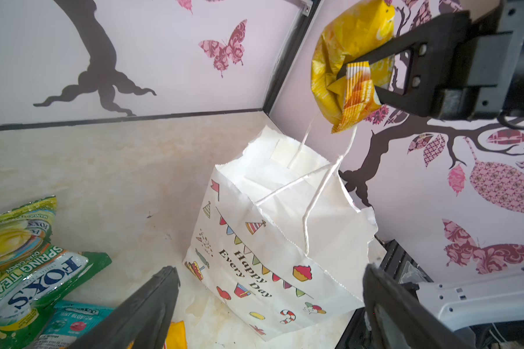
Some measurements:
Input: Which side of the yellow packet seen at [361, 29], right or left from the camera's view, can a gripper come in from sideways with no risk of bumping the green packet seen at [38, 271]?
Output: right
Input: Dragging both straight at the camera, does the green packet seen at [38, 271] reach it after the yellow packet seen at [361, 29]?
Output: yes
Input: Which sideways direction, right or left, would not bring the gripper nearer to the green packet seen at [38, 271] as the camera sees it?
Output: right
Input: Is the x-value of the yellow packet seen at [361, 29] larger than that of the teal packet seen at [75, 317] in the image?
Output: yes
